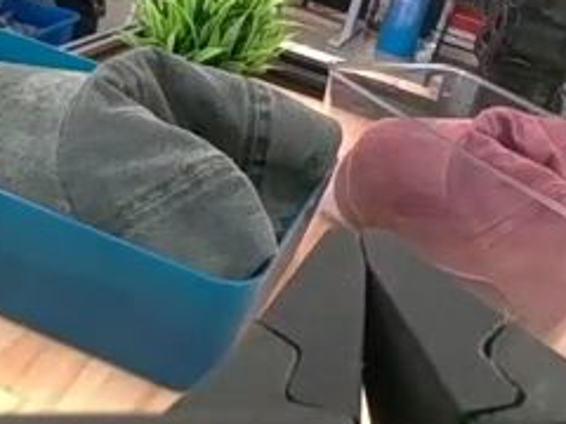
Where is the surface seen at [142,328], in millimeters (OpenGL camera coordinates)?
(-61, -50, -341)

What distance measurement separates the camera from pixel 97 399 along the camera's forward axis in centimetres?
33.8

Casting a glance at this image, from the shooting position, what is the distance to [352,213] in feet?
1.490

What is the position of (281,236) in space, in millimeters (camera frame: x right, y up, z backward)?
(0, -13, -413)

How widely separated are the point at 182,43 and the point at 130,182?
16.8 cm

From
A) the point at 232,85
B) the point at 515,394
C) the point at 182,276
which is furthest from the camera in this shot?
the point at 232,85

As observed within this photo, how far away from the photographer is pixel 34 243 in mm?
341

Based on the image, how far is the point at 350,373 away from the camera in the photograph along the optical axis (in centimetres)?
6.7

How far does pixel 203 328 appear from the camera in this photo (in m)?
0.332

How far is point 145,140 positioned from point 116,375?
0.351 feet

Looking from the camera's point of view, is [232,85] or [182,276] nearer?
[182,276]

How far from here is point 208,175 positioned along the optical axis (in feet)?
1.145

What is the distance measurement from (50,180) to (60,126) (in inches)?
1.07

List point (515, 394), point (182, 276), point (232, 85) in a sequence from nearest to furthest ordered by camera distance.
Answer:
point (515, 394) < point (182, 276) < point (232, 85)

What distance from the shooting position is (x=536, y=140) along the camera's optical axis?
455 millimetres

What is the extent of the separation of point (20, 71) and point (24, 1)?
2.905m

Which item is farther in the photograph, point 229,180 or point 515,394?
point 229,180

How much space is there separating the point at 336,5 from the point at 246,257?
4.595m

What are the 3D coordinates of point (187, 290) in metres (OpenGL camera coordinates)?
(-0.040, -0.032, -0.325)

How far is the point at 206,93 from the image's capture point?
0.404 metres

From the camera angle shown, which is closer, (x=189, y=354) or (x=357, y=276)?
(x=357, y=276)

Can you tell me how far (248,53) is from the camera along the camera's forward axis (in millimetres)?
497

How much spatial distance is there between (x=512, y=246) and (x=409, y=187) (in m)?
0.064
